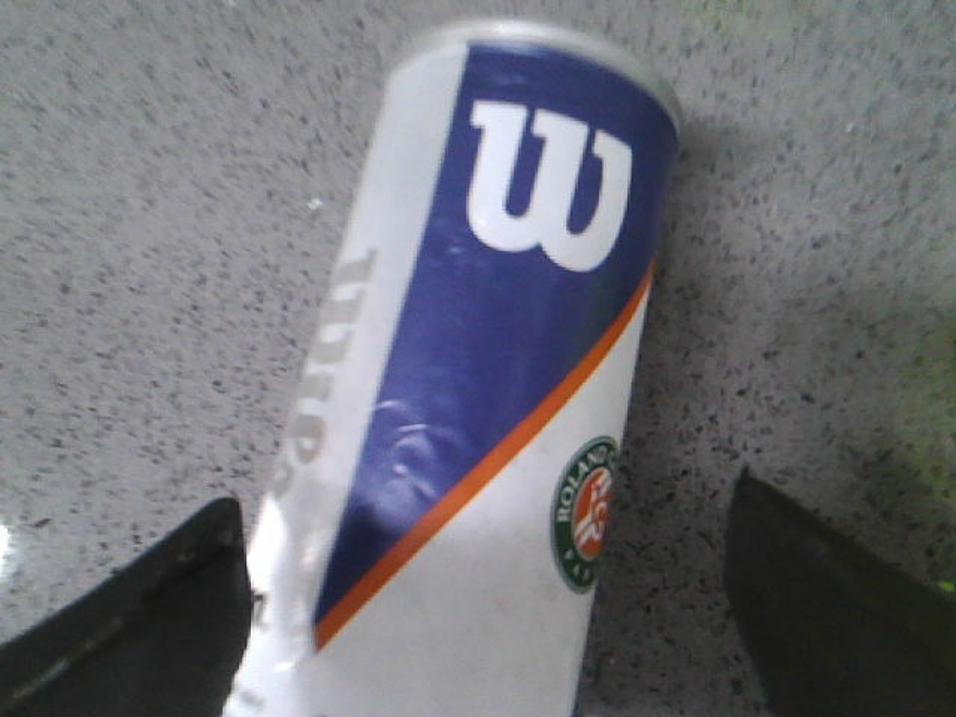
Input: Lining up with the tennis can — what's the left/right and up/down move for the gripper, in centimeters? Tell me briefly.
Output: You'd go 0.2 cm to the left and 1.5 cm up.
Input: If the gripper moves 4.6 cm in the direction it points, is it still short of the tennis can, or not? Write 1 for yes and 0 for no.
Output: 0
